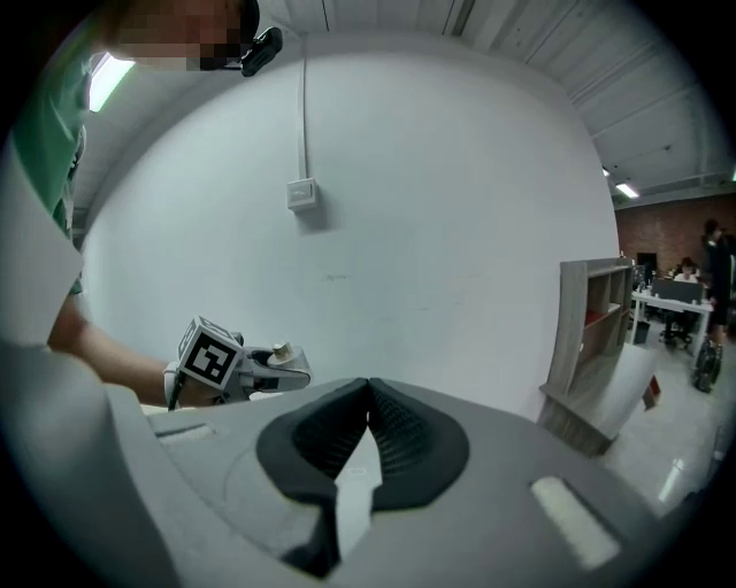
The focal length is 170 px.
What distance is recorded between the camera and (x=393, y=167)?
489mm

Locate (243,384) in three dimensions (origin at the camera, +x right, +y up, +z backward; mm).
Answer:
(-179, -131, -197)

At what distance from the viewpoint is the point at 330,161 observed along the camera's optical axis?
482 millimetres

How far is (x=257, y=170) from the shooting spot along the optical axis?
47.7 centimetres

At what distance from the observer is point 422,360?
558mm

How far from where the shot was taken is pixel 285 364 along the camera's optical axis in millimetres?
257

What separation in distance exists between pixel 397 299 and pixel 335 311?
19.8cm

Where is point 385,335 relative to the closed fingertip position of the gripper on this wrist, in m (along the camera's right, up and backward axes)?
(0.060, -0.088, -0.440)

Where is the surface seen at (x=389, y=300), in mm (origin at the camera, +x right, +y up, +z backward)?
(62, -25, -535)

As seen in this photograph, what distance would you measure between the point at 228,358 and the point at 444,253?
1.910 feet

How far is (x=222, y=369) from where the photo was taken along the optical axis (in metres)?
0.17

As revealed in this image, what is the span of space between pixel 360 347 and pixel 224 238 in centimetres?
61.8

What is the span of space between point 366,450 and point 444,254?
80.6 cm

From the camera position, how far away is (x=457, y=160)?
19.18 inches

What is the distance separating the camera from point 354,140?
18.66 inches

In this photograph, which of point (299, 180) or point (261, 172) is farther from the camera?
point (261, 172)

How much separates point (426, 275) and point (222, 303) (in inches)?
28.52

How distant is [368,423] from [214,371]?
0.681ft

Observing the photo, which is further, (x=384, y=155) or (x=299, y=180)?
(x=384, y=155)

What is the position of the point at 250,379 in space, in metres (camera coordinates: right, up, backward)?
(-0.170, -0.125, -0.203)

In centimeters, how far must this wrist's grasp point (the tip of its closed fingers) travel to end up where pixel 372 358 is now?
47.7

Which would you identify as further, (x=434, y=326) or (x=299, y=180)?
(x=434, y=326)

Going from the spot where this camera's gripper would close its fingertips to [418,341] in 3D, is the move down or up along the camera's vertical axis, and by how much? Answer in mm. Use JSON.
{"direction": "down", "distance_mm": 111}

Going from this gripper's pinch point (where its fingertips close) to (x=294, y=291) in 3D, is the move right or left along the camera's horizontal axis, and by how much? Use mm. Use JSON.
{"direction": "left", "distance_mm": 229}

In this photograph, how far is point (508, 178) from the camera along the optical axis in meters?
0.49
